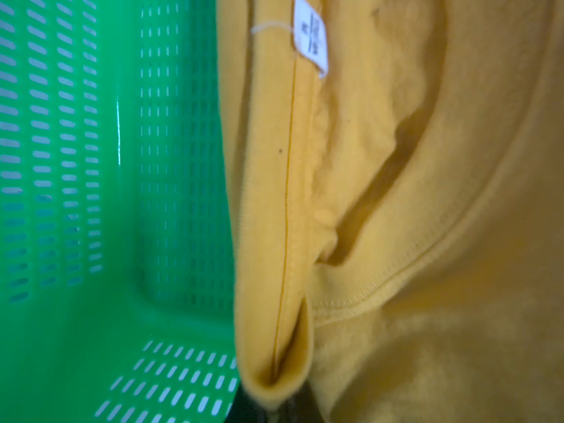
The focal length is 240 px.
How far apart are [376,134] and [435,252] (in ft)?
0.143

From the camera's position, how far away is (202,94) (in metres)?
0.155

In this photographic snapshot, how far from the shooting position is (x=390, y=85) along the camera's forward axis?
8.6 cm

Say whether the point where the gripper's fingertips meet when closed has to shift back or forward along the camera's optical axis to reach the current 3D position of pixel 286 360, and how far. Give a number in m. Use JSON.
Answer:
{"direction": "back", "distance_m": 0.021}

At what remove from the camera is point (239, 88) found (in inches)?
2.81

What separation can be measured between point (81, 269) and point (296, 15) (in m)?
0.177

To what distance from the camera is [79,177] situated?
147 mm

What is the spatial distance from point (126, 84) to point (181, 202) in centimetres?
8.8

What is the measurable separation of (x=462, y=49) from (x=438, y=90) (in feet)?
0.044

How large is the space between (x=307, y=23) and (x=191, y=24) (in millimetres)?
117

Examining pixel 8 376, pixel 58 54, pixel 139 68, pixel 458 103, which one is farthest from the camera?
pixel 139 68

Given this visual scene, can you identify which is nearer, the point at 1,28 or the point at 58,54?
the point at 1,28

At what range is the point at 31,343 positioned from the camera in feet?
0.405

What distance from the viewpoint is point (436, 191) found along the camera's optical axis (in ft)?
0.270

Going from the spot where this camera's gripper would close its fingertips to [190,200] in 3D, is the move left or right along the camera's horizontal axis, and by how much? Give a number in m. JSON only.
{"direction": "left", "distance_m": 0.061}

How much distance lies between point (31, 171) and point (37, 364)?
9.6 centimetres

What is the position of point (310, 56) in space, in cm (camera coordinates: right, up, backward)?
(0.9, 4.8, -7.7)

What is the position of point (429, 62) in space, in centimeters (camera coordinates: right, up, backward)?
(5.1, 4.9, -8.3)

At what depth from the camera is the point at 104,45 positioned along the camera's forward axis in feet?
0.506

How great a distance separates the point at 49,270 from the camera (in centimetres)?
13.4

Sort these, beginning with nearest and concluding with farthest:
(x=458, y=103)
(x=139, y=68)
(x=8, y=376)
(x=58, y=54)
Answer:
1. (x=458, y=103)
2. (x=8, y=376)
3. (x=58, y=54)
4. (x=139, y=68)

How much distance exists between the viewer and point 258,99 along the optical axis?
0.227ft

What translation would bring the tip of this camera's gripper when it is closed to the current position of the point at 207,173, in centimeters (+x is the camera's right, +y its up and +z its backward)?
(-4.8, 7.3, -6.3)

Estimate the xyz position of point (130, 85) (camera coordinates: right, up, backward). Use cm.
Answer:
(-10.7, 8.3, -16.3)

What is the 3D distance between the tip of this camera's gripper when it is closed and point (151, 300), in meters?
0.121

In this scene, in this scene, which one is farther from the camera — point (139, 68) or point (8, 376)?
point (139, 68)

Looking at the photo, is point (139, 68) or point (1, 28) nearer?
point (1, 28)
